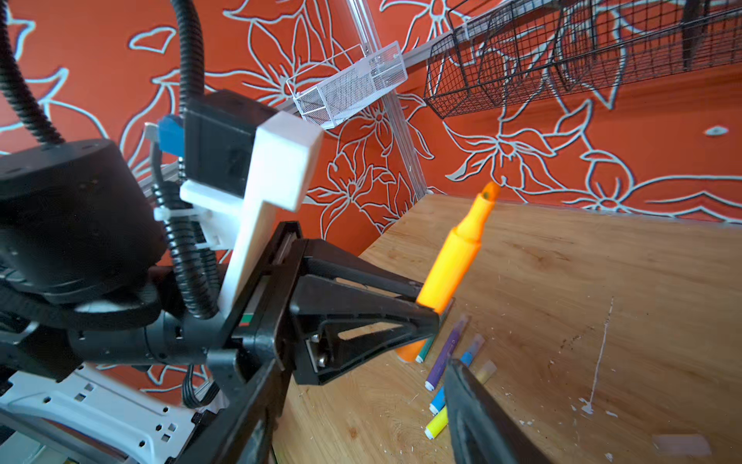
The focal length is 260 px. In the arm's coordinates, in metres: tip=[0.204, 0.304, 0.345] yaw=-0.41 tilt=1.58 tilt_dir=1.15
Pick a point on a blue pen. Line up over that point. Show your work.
Blue pen: at (477, 340)
Going straight down, the gripper lands: below the picture
Offset right in the picture: about 0.063 m
Offset up in the picture: about 0.237 m
Picture right, in the arm's axes = (cos(yaw), sin(yaw)) = (cos(-0.41), sin(-0.41)) = (0.917, -0.399)
Picture up, in the arm's axes = (-sin(yaw), cos(yaw)) = (0.399, 0.917)
Move = offset right * picture right + offset up * picture up = 0.063 * (0.917, -0.399) + 0.237 * (0.399, 0.917) = (0.152, 0.192) m
Target = tip + move = (0.204, 0.304) + (0.152, 0.192) = (0.356, 0.496) m
Length of the move = sqrt(0.152^2 + 0.192^2) = 0.245 m
Lined up already (within 0.02 m)? 0.245 >= 0.02, so no
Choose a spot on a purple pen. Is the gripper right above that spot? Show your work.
Purple pen: at (436, 372)
Going straight down, the gripper lands: below the picture
Offset right in the picture: about -0.015 m
Offset up in the picture: about 0.205 m
Picture right, in the arm's axes = (cos(yaw), sin(yaw)) = (cos(-0.41), sin(-0.41)) = (0.917, -0.399)
Picture up, in the arm's axes = (-sin(yaw), cos(yaw)) = (0.399, 0.917)
Move = offset right * picture right + offset up * picture up = -0.015 * (0.917, -0.399) + 0.205 * (0.399, 0.917) = (0.068, 0.194) m
Target = tip + move = (0.204, 0.304) + (0.068, 0.194) = (0.272, 0.498) m
Length of the move = sqrt(0.068^2 + 0.194^2) = 0.206 m
Lined up (within 0.02 m)? 0.206 >= 0.02, so no
